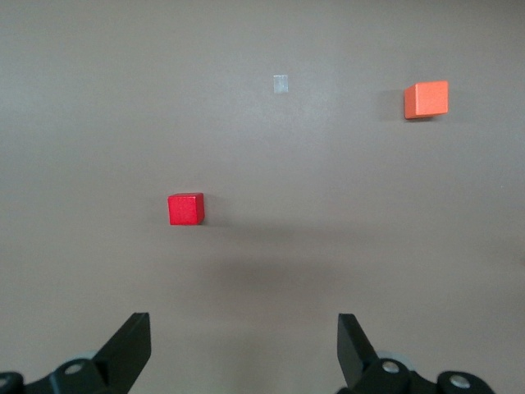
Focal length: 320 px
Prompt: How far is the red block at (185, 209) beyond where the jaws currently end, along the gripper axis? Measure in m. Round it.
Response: Estimated 0.37 metres.

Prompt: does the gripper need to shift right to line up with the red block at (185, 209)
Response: no

